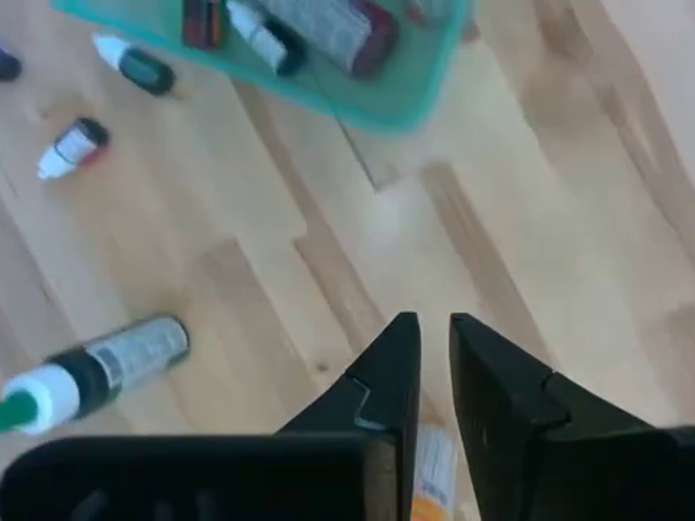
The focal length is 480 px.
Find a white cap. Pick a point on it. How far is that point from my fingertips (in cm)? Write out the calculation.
Where the fingertips would meet: pixel (443, 340), depth ≈ 10.9 cm
White cap: pixel (47, 382), depth ≈ 20.6 cm
Forward = object depth - fingertip depth = 20.6 - 10.9 = 9.7 cm
Right of the fingertips ≈ -16.5 cm
Down from the fingertips ≈ 3.6 cm
Total distance = √(forward² + right² + down²) = √(9.7² + (-16.5)² + 3.6²) = 19.5 cm
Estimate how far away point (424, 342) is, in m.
0.268
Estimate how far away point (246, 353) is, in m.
0.289
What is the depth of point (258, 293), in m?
0.282
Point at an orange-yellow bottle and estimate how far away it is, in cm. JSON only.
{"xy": [436, 453], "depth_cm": 26.1}
